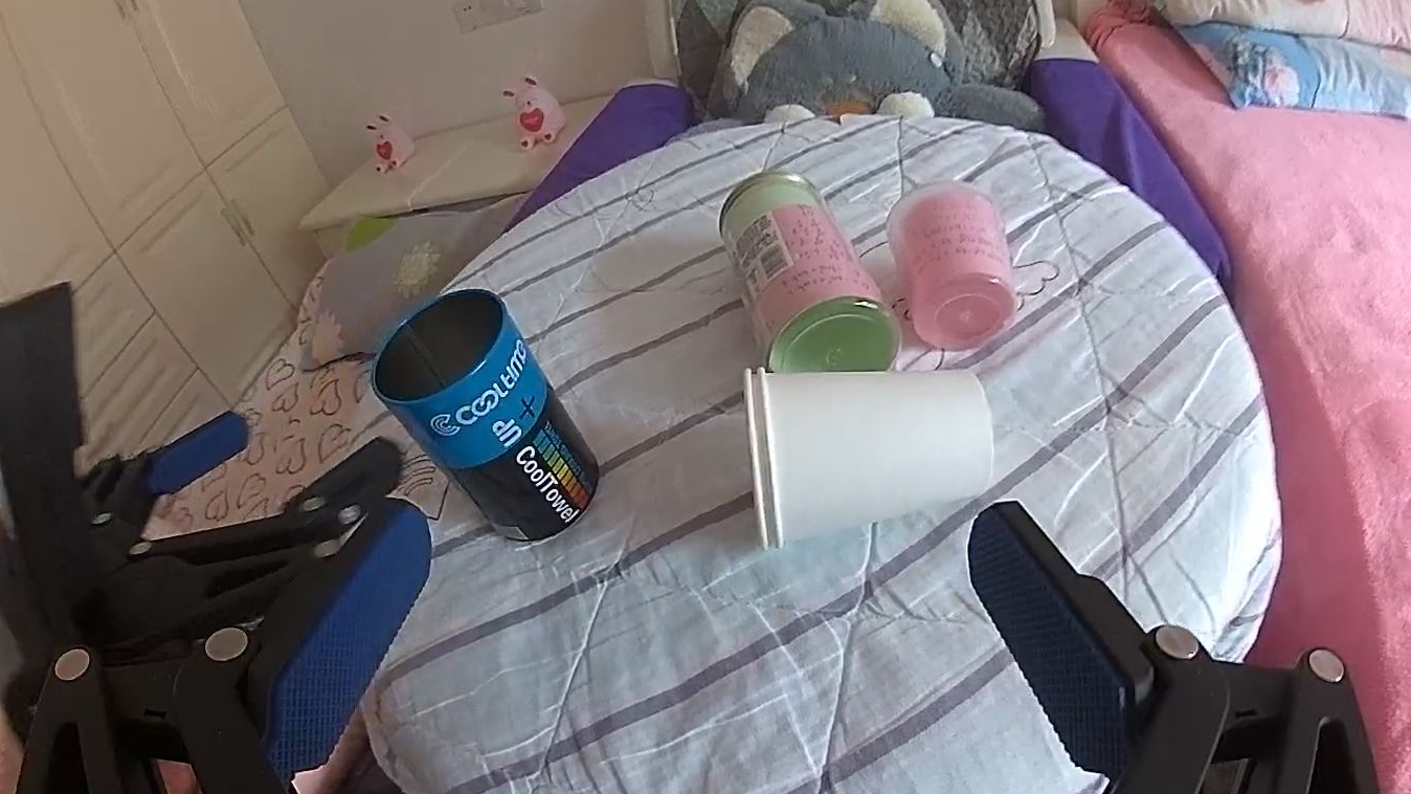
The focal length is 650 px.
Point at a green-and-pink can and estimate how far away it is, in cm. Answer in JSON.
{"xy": [821, 312], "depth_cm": 27.9}
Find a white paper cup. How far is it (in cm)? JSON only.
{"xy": [844, 449], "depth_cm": 22.2}
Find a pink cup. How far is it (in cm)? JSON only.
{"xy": [948, 246], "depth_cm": 29.6}
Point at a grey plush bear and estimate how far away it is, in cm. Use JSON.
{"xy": [891, 58], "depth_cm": 90.6}
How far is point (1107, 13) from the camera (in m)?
0.939
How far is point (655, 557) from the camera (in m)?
0.269
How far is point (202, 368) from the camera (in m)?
1.488
